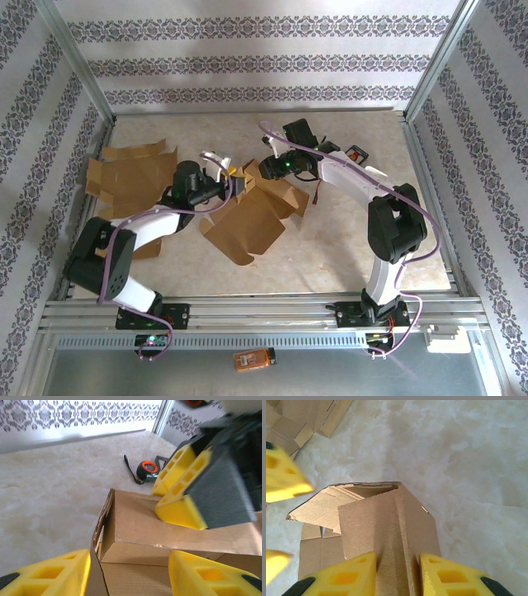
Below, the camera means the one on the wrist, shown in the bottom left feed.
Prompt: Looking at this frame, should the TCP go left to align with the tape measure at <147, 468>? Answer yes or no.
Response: No.

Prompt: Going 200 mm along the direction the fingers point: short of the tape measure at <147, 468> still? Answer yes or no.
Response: Yes.

